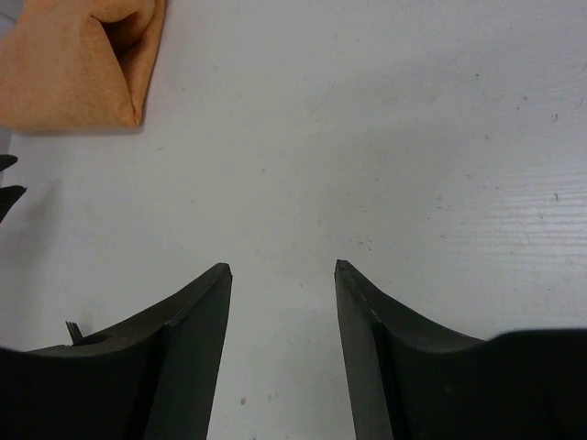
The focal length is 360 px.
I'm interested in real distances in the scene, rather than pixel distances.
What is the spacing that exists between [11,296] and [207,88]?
41.3 cm

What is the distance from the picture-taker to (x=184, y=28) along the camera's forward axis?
373 mm

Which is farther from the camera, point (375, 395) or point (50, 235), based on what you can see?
point (50, 235)

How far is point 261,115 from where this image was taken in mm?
297

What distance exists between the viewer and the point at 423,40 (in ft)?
0.770

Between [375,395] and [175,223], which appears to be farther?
[175,223]

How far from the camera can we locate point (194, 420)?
96 millimetres

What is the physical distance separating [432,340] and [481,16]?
22.7cm

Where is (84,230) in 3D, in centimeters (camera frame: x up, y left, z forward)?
(-0.9, 24.5, 41.8)

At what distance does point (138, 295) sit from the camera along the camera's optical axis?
34.2 centimetres

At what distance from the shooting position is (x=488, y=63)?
0.693 feet

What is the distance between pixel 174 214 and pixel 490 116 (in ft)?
0.861

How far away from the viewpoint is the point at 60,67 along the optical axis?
1.277 feet

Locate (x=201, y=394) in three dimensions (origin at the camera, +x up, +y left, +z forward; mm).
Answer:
(-49, 27, 103)

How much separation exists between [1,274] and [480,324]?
0.623 meters

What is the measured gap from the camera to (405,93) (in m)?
0.234

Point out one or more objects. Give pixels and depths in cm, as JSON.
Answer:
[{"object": "mat", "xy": [78, 59], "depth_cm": 35.8}]

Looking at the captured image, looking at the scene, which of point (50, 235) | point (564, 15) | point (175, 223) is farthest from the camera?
point (50, 235)
